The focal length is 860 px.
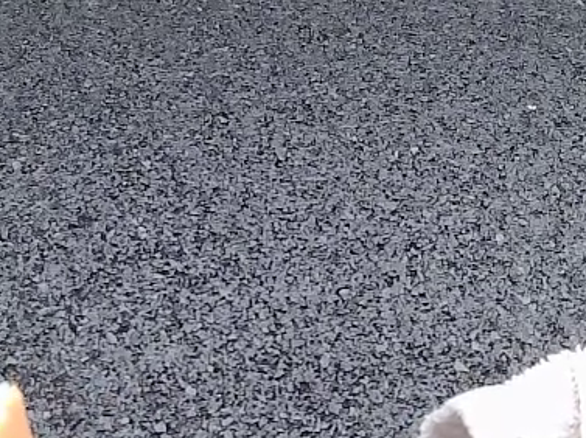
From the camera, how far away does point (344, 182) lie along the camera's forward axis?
223 millimetres

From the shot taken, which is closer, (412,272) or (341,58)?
(412,272)

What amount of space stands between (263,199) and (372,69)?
55mm

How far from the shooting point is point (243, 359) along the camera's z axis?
0.195m

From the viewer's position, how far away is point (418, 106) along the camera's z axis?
0.238m

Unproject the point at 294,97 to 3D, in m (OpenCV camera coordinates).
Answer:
(0.000, -0.034, 0.238)

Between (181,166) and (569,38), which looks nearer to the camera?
(181,166)

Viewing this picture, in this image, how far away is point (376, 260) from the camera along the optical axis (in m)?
0.211

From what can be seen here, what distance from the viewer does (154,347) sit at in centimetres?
19.6

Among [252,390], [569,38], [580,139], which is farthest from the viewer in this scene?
[569,38]

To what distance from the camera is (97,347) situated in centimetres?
19.5

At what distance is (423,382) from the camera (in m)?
0.194

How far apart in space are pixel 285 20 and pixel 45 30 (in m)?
0.075

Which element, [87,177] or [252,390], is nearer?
[252,390]

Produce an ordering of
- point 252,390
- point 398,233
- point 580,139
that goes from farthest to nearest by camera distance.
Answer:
point 580,139, point 398,233, point 252,390

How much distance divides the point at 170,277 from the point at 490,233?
0.082m

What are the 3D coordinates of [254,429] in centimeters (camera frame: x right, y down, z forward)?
(-0.9, 4.7, 18.6)

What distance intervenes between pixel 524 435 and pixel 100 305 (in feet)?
0.341

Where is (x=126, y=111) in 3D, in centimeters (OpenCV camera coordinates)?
(-4.6, -3.0, 23.3)

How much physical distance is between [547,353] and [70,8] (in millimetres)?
175

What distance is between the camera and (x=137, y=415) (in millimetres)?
187

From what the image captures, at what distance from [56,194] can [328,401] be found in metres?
0.089

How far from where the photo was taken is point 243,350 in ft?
0.645
